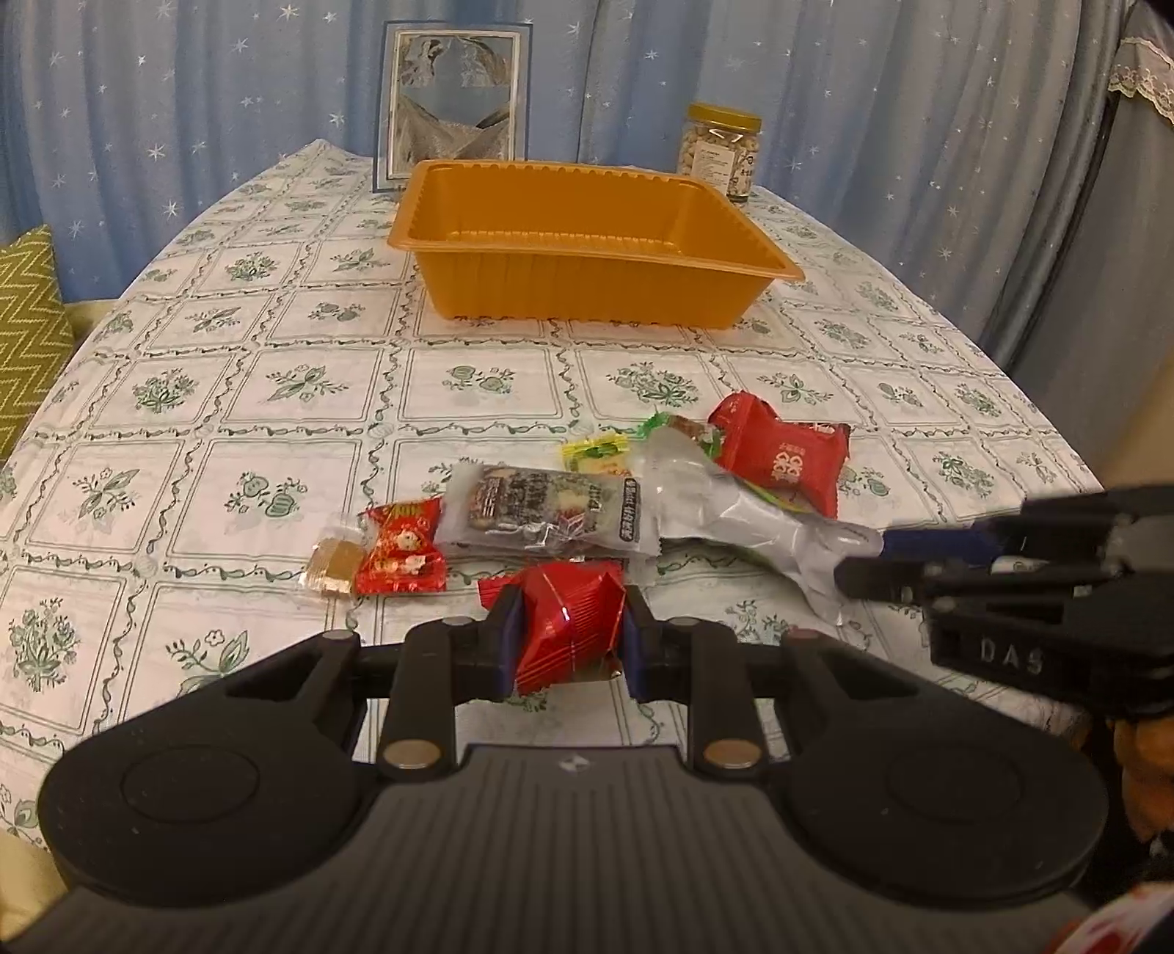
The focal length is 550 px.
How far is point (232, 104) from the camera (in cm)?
62.0
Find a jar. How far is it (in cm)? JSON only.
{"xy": [723, 151], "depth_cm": 57.0}
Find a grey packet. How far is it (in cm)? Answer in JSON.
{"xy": [551, 507], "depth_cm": 20.8}
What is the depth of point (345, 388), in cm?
28.4
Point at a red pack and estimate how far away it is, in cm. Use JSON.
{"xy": [569, 624], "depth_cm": 12.9}
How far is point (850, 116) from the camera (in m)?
0.81
